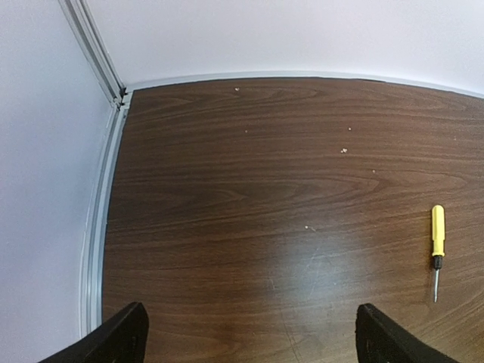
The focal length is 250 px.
Prompt: Which side of the fingers is the screwdriver on, and how far over?
Response: Right by 284mm.

Prompt: Need depth of the screwdriver from the camera.
Response: 313mm.

